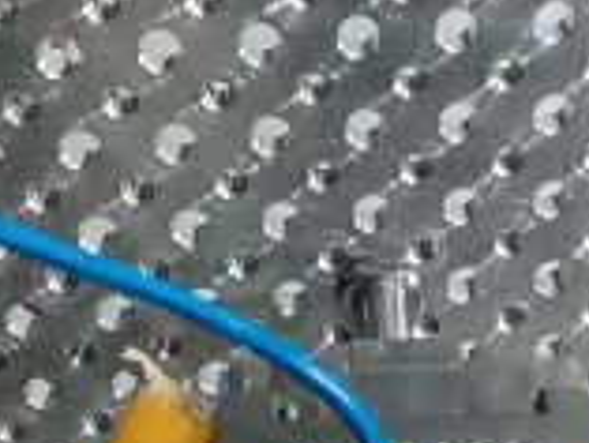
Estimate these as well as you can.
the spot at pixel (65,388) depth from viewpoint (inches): 11
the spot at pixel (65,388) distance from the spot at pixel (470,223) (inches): 4
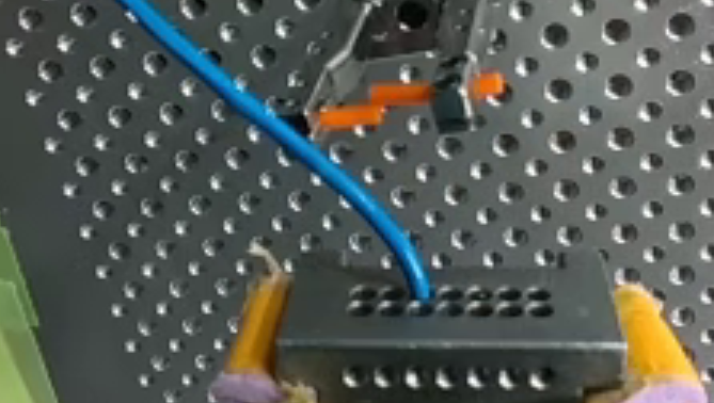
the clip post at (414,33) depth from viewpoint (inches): 7
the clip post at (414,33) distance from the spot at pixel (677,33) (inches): 6
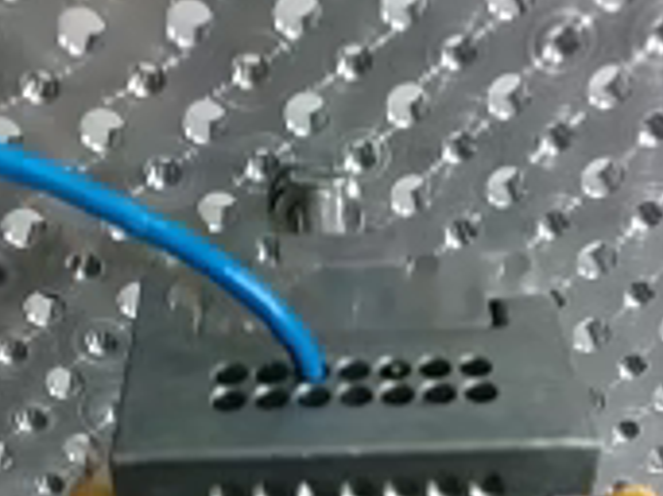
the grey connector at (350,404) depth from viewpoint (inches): 5
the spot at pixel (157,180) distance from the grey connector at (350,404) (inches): 5
